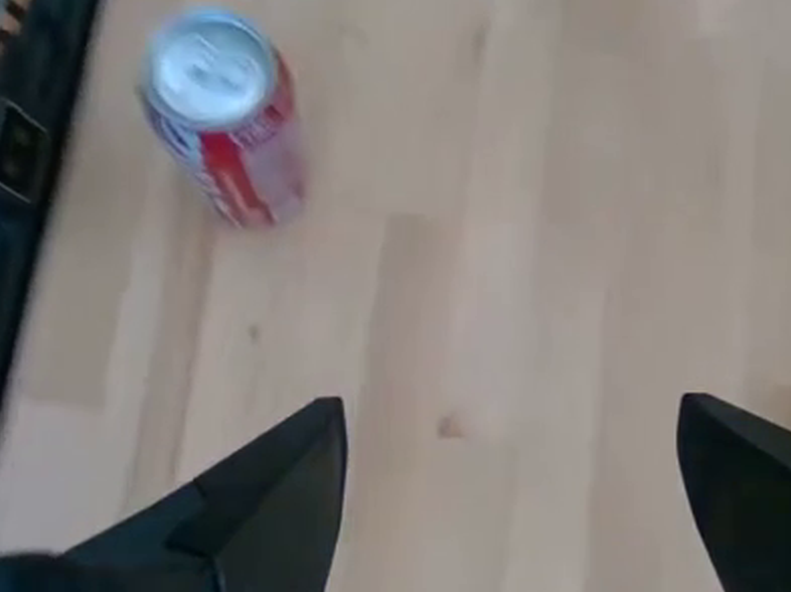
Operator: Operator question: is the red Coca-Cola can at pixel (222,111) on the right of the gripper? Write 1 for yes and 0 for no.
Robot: 0
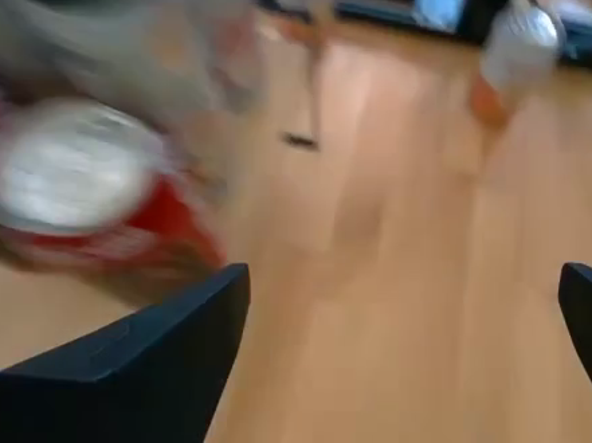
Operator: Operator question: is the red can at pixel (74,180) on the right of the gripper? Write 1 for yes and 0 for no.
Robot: 0
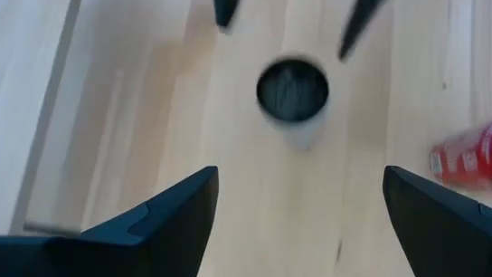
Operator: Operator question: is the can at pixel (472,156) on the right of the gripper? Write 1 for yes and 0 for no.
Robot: 1
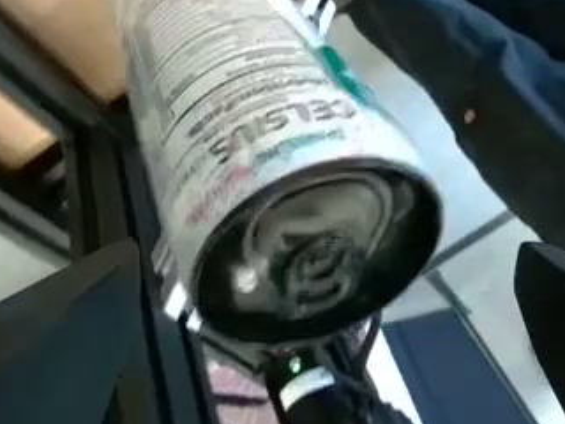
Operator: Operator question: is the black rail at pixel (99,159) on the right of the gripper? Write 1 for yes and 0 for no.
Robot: 0
